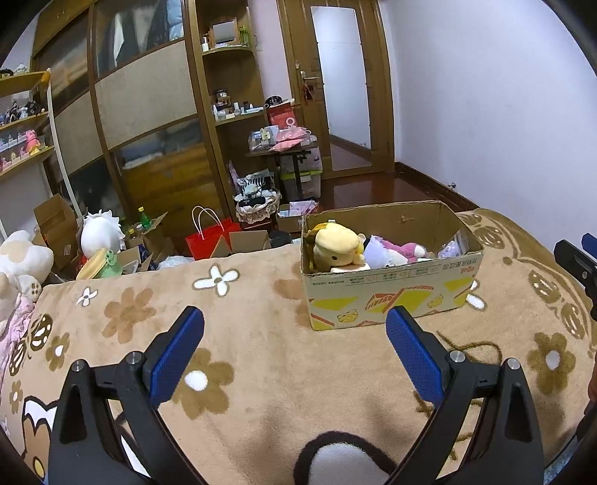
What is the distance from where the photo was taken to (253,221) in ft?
4.192

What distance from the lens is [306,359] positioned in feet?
0.888

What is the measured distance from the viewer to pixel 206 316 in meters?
0.354

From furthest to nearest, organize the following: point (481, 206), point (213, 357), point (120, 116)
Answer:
point (481, 206), point (120, 116), point (213, 357)

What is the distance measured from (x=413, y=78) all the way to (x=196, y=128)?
1.696 metres

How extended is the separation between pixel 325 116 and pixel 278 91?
44.7 centimetres

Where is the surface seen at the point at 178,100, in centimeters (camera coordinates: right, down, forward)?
(-63.0, -77.6, 94.8)

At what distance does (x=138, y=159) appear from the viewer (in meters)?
1.138

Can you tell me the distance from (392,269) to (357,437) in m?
0.192

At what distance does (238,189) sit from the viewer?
4.488ft

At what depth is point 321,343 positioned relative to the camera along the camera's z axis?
0.944 ft

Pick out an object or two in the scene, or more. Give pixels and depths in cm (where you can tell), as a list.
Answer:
- door [347,93]: 164.2 cm
- yellow plush [336,246]: 26.3 cm
- cardboard box [392,295]: 25.9 cm
- pink plush [405,248]: 32.9 cm
- large white plush [19,261]
- red bag [209,239]: 87.0 cm

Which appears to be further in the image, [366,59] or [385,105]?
[385,105]

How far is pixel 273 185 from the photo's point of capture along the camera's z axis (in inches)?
58.31

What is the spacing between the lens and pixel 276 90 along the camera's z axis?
4.920 ft

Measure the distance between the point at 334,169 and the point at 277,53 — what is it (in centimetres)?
116.0

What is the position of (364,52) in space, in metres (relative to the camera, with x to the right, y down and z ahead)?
(0.593, -1.639, 1.390)

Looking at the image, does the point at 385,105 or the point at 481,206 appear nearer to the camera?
the point at 481,206
